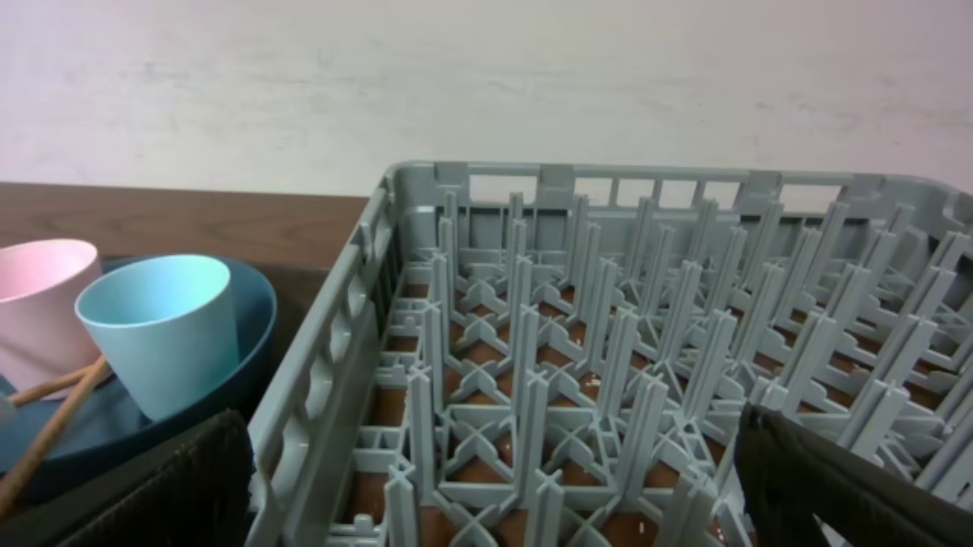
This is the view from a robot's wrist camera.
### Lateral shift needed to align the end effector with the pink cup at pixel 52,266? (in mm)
Something like 273 mm to the left.

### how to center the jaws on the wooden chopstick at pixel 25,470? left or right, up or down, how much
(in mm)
Move 197 mm to the left and 94 mm down to align with the wooden chopstick at pixel 25,470.

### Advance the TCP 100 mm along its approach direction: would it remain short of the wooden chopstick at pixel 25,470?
no

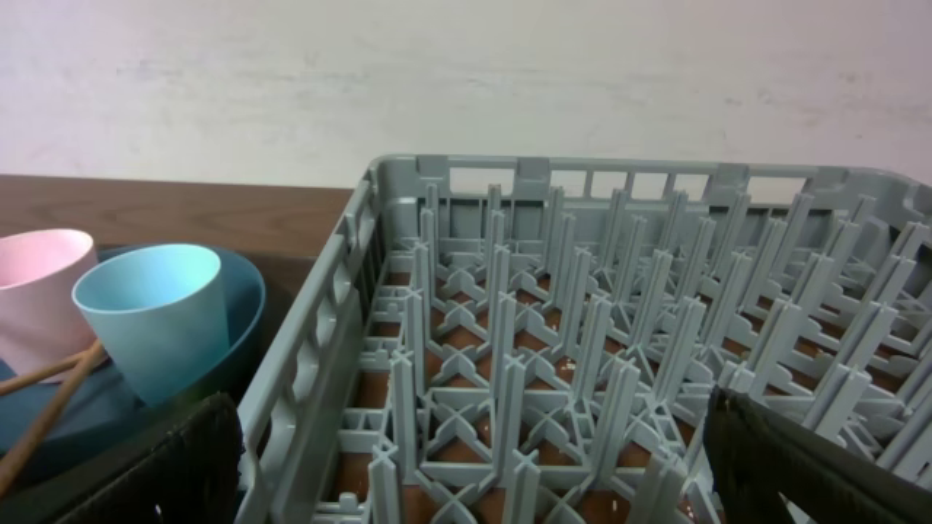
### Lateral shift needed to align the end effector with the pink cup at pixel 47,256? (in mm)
Something like 275 mm to the left.

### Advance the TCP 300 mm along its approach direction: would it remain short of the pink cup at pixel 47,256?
no

